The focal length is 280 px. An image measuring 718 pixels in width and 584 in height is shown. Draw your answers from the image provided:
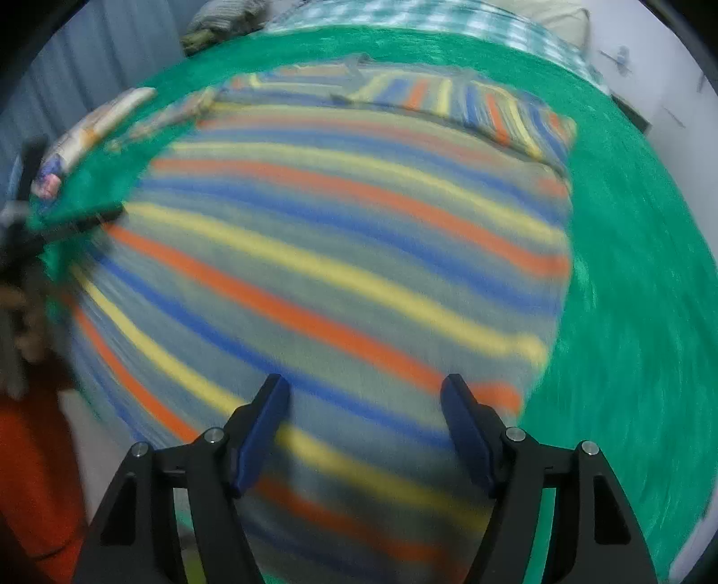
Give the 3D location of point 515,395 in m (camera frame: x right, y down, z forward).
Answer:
(0.062, 0.036, 0.094)

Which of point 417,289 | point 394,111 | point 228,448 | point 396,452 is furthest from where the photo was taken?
point 394,111

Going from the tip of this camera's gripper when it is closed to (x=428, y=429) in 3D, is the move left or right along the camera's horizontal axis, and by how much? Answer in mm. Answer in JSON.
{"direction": "right", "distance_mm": 23}

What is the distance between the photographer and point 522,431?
6.8cm

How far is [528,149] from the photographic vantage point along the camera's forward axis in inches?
6.37

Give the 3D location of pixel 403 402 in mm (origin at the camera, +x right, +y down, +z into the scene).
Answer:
(15, 35, 95)

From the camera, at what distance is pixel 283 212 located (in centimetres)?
12.9

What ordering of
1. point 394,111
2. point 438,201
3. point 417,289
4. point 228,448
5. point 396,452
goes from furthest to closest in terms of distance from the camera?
point 394,111
point 438,201
point 417,289
point 396,452
point 228,448

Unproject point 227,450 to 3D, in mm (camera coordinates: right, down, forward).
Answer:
(-39, 42, 65)

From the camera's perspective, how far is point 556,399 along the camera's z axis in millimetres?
93

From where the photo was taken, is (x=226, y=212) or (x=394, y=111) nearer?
(x=226, y=212)

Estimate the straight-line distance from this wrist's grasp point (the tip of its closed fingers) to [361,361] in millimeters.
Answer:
33

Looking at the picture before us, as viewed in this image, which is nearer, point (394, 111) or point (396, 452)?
point (396, 452)

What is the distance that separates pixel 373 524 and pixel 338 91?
0.313m

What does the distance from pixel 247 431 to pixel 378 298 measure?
68 mm

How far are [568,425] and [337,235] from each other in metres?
0.137

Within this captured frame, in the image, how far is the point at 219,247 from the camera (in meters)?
0.123

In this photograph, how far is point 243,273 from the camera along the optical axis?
0.116 metres

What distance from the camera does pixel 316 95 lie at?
201mm

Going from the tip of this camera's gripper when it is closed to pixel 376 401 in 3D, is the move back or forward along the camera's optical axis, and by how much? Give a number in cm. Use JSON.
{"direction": "back", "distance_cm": 3.4}

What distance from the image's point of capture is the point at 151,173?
16.4 centimetres

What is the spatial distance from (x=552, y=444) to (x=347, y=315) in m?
0.105

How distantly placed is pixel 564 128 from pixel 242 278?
0.319m

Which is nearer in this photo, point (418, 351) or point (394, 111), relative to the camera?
point (418, 351)

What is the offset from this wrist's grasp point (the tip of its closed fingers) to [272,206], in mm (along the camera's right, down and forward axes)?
(-47, -88, 2)

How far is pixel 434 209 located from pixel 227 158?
0.145m

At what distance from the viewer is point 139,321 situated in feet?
0.352
